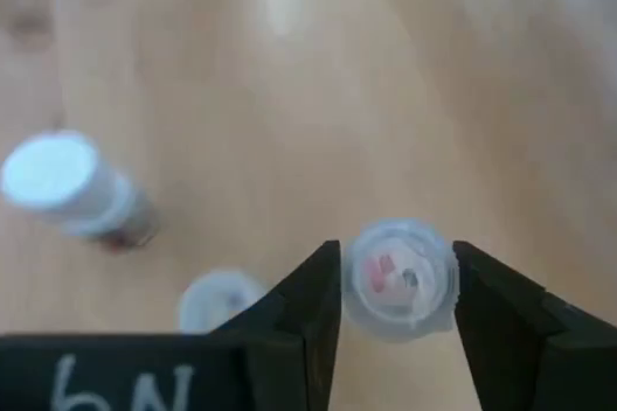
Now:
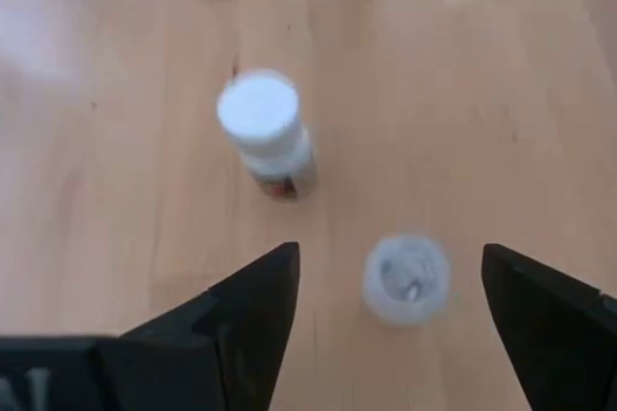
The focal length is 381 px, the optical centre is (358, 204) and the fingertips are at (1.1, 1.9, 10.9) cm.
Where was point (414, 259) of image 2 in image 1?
[215, 296]
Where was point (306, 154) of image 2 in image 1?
[128, 208]
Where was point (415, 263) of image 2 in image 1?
[216, 299]
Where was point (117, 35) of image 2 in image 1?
out of view
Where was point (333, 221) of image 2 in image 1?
[177, 264]
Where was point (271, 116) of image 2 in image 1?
[61, 179]
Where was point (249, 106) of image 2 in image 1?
[35, 172]
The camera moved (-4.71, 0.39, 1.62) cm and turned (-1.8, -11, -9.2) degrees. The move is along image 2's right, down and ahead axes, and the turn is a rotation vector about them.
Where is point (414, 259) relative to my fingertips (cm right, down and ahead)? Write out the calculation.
Match in image 1: (215, 296)
Lens distortion: small
Without the rotation = (215, 296) rotated by (1.8, 11, 9.2) degrees = (283, 262)
Parallax in x = 283 - 414 = -131 px
Pixels from centre = 283 - 358 = -75 px
Depth = (focal length * move right - pixels from centre * move ahead) / parallax = (381 * (-4.71) - (-75) * 1.62) / (-131) = (-1794.51 - (-121.5)) / (-131) = -1673.01 / (-131) = 12.8 cm
Right of the camera = (x - centre x) * depth / focal length = (414 - 358) * 12.8 / 381 = 1.9 cm
Down from the camera = (y - centre y) * depth / focal length = (259 - 204) * 12.8 / 381 = 1.8 cm
Offset = (right, down, depth) - fingertips = (1.9, 1.8, 12.8) - (1.1, 1.9, 10.9) = (0.8, -0.1, 1.9) cm
Between the fingers? no
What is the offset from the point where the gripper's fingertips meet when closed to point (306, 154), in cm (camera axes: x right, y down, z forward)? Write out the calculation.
Match in image 1: (128, 208)
Lens distortion: small
Without the rotation = (128, 208) rotated by (1.8, 11, 9.2) degrees = (221, 168)
Parallax in x = 221 - 306 = -85 px
Pixels from centre = 221 - 358 = -137 px
Depth = (focal length * move right - pixels from centre * move ahead) / parallax = (381 * (-4.71) - (-137) * 1.62) / (-85) = (-1794.51 - (-221.94)) / (-85) = -1572.57 / (-85) = 18.5 cm
Right of the camera = (x - centre x) * depth / focal length = (306 - 358) * 18.5 / 381 = -2.5 cm
Down from the camera = (y - centre y) * depth / focal length = (154 - 204) * 18.5 / 381 = -2.4 cm
Offset = (right, down, depth) - fingertips = (-2.5, -2.4, 18.5) - (1.1, 1.9, 10.9) = (-3.6, -4.3, 7.6) cm
Between the fingers? no
